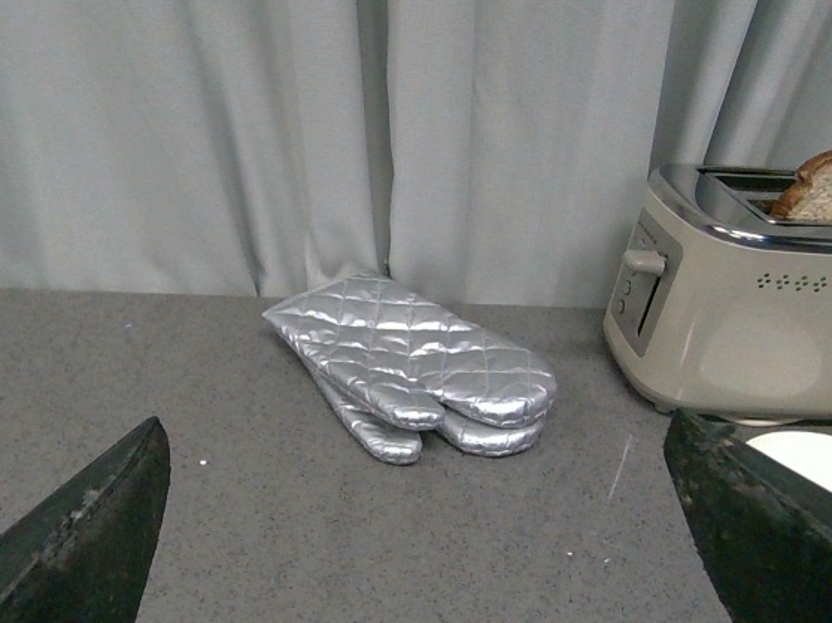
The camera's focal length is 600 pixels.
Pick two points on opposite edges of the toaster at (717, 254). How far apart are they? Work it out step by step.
Real span ≈ 22.5 cm
Edge pixels: (717, 167), (717, 413)
Apparent span = 413 - 167 = 246 px
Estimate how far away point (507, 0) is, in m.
0.527
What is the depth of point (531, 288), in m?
0.687
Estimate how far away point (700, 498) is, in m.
0.089
